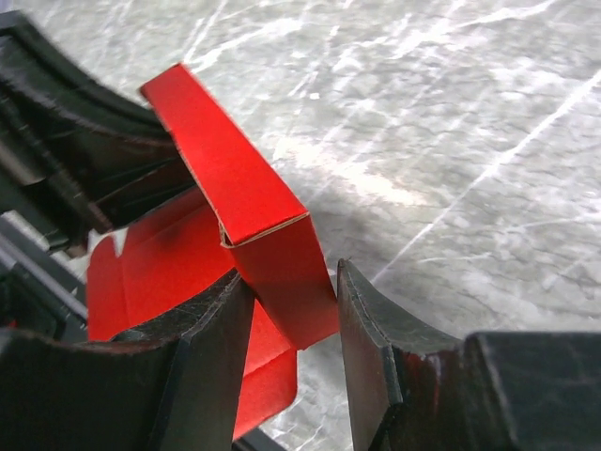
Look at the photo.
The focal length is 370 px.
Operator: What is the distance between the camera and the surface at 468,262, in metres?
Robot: 0.240
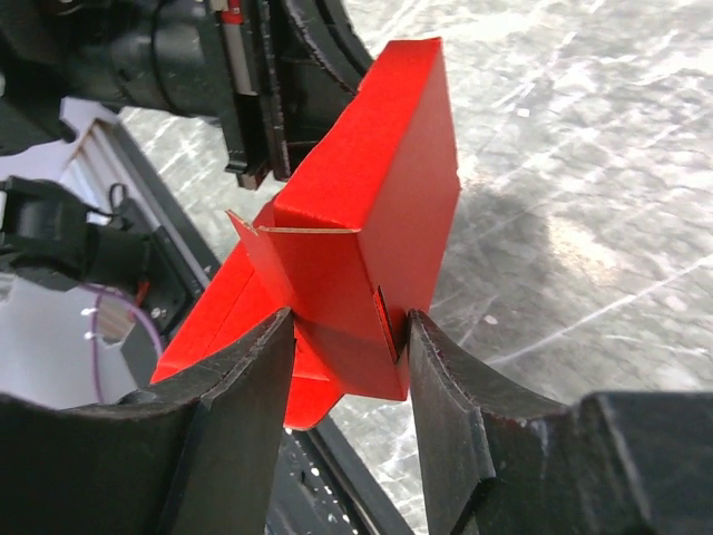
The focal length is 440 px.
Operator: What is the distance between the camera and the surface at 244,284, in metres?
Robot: 0.222
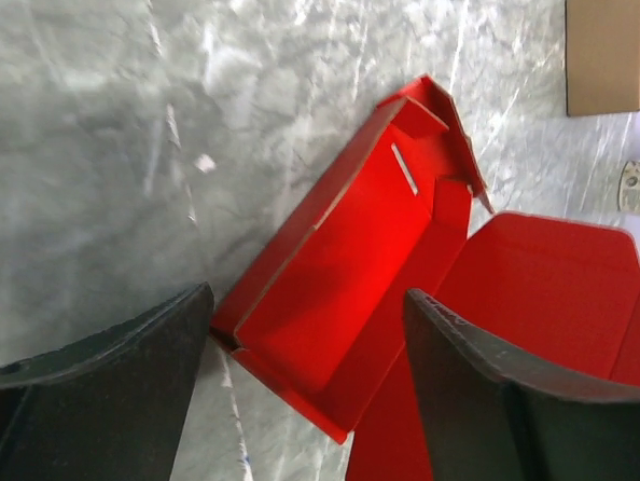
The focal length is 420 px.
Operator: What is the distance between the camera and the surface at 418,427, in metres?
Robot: 0.169
